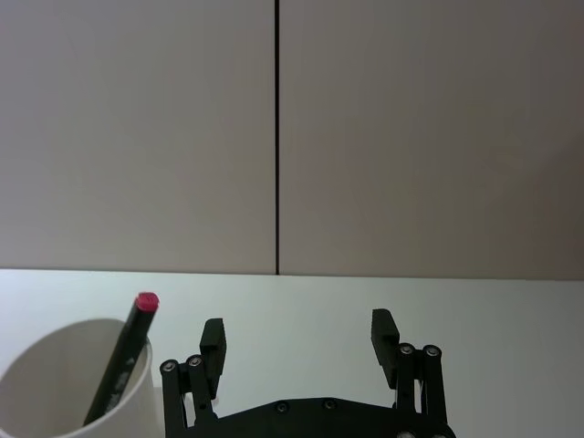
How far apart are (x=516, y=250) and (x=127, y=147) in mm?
506

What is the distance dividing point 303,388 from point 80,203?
1.153ft

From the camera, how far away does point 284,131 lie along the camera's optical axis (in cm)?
39.5

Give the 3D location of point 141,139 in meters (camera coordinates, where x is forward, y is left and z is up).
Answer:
(0.404, 0.168, 0.091)

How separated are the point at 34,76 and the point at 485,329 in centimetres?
57.8

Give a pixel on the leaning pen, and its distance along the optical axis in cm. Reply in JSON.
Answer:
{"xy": [123, 356], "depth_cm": 23.5}

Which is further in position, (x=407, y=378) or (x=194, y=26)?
(x=194, y=26)

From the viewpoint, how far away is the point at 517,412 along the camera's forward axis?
0.355 meters

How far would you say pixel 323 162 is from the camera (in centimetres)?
41.4

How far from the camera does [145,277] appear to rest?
0.490 metres

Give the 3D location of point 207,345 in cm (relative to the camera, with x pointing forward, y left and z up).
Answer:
(15.6, 3.6, -5.5)

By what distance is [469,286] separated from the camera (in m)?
0.488

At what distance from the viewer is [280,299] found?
459 millimetres

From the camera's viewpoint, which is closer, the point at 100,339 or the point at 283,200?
the point at 100,339

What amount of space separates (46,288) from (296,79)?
413mm

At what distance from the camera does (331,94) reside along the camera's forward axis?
1.217 ft

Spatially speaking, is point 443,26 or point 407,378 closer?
point 407,378

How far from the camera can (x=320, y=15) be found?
33.4cm
